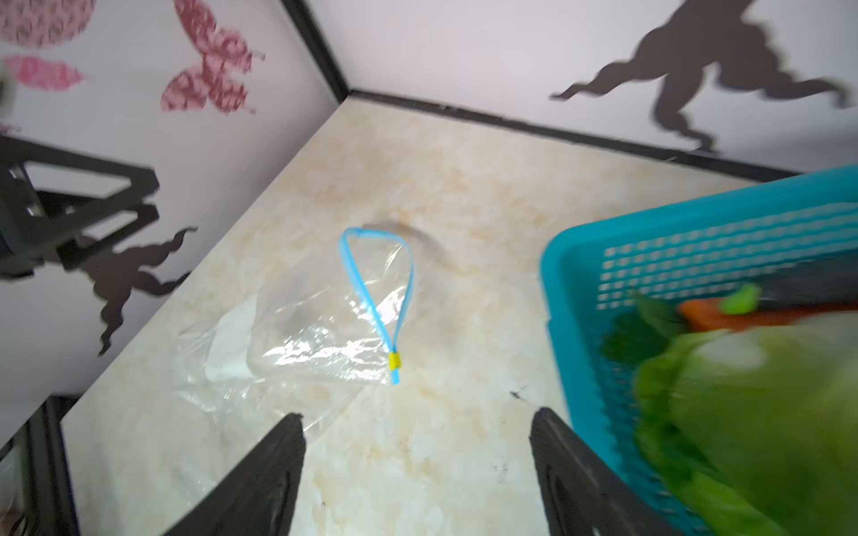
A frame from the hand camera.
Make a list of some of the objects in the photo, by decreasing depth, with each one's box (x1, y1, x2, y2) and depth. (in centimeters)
- orange carrot: [678, 298, 856, 332]; 22.8 cm
- teal plastic basket: [542, 166, 858, 535]; 22.0 cm

